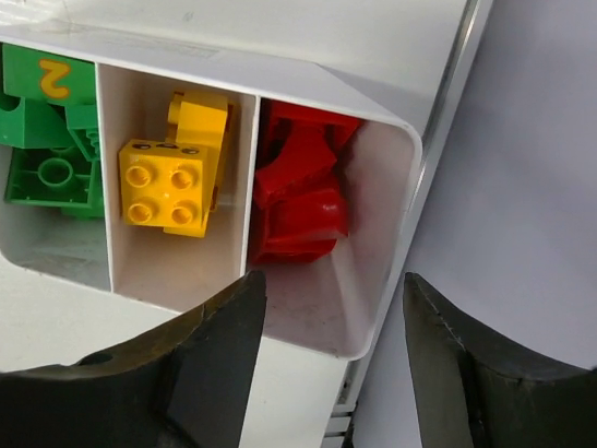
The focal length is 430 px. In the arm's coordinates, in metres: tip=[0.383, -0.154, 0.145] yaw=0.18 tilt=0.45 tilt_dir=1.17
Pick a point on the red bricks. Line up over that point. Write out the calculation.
Red bricks: pixel (301, 191)
Spot straight below the gripper: (314, 230)
Error right in the image ≈ -0.004 m
Error up in the image ≈ 0.017 m
Image right, in the arm's axes = (cos(yaw), sin(yaw)) = (cos(0.18), sin(0.18)) = (0.984, 0.179)
Image up, in the arm's axes = (-sin(yaw), cos(yaw)) = (-0.179, 0.984)
Move = error right × image right + error up × image up = -0.004 × (0.984, 0.179) + 0.017 × (-0.179, 0.984) = (-0.007, 0.016) m
Goal = tip + move = (0.383, -0.154) + (-0.007, 0.016) = (0.376, -0.138) m
Distance to move = √((-0.007)² + 0.016²) = 0.017 m
Lined up already (within 0.02 m)? 0.017 < 0.02, so yes
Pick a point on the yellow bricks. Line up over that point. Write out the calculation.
Yellow bricks: pixel (177, 168)
Spot straight below the gripper: (314, 230)
Error right in the image ≈ -0.051 m
Error up in the image ≈ 0.028 m
Image right, in the arm's axes = (cos(yaw), sin(yaw)) = (cos(0.18), sin(0.18)) = (0.984, 0.179)
Image up, in the arm's axes = (-sin(yaw), cos(yaw)) = (-0.179, 0.984)
Move = error right × image right + error up × image up = -0.051 × (0.984, 0.179) + 0.028 × (-0.179, 0.984) = (-0.055, 0.018) m
Goal = tip + move = (0.383, -0.154) + (-0.055, 0.018) = (0.328, -0.136) m
Distance to move = √((-0.055)² + 0.018²) = 0.058 m
Lined up already (within 0.02 m)? 0.058 ≥ 0.02, so no
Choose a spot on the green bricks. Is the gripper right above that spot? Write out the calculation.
Green bricks: pixel (39, 131)
Spot straight below the gripper: (314, 230)
Error right in the image ≈ -0.101 m
Error up in the image ≈ 0.042 m
Image right, in the arm's axes = (cos(yaw), sin(yaw)) = (cos(0.18), sin(0.18)) = (0.984, 0.179)
Image up, in the arm's axes = (-sin(yaw), cos(yaw)) = (-0.179, 0.984)
Move = error right × image right + error up × image up = -0.101 × (0.984, 0.179) + 0.042 × (-0.179, 0.984) = (-0.107, 0.023) m
Goal = tip + move = (0.383, -0.154) + (-0.107, 0.023) = (0.276, -0.131) m
Distance to move = √((-0.107)² + 0.023²) = 0.109 m
Lined up (within 0.02 m)? 0.109 ≥ 0.02, so no
